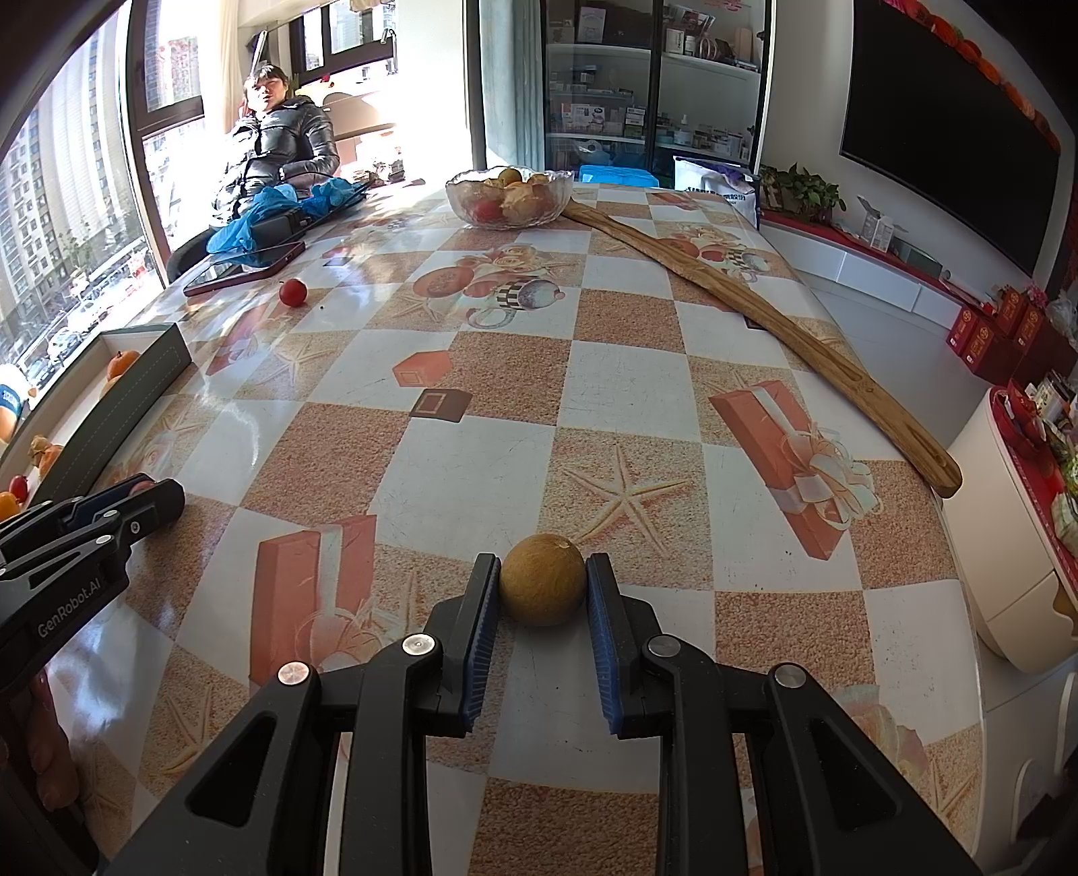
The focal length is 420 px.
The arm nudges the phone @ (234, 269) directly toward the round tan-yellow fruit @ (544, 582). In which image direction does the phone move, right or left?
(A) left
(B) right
B
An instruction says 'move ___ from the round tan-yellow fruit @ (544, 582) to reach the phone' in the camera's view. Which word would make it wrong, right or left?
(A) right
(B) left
A
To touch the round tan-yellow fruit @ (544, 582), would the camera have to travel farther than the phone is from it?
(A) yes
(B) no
B
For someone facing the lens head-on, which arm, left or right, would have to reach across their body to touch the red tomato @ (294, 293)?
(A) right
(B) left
B
